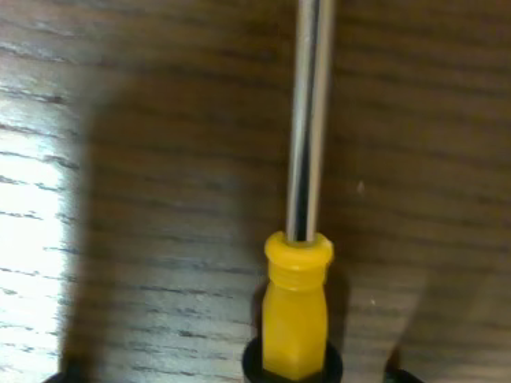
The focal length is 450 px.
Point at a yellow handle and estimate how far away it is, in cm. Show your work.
Position in the image: (295, 302)
Endpoints: (263, 305), (326, 308)
Span in the image = sqrt((326 - 263)^2 + (308 - 305)^2) = 63 px
Physical span: about 1.0 cm
Depth = focal length * physical span / span in the image = 450 * 1.0 / 63 = 7.1 cm
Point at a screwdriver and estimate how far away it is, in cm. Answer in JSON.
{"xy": [297, 246], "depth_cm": 7.0}
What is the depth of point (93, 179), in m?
0.074
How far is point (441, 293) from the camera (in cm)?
8.4
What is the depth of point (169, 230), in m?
0.078
